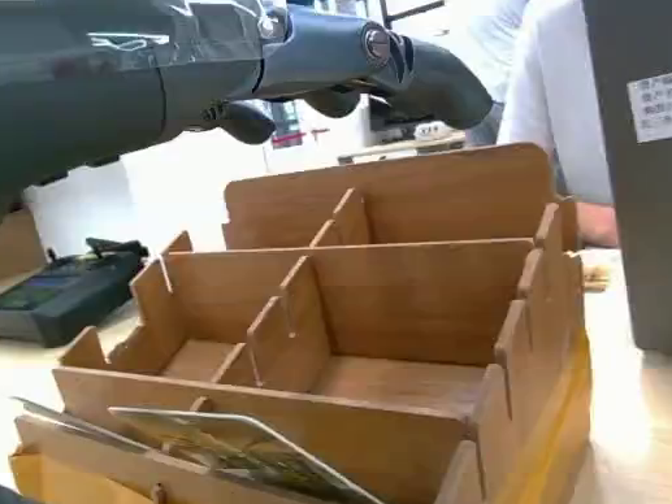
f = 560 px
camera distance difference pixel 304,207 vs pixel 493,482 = 142 millimetres
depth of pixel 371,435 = 155 millimetres
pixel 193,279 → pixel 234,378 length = 97 millimetres
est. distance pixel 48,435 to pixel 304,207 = 151 millimetres
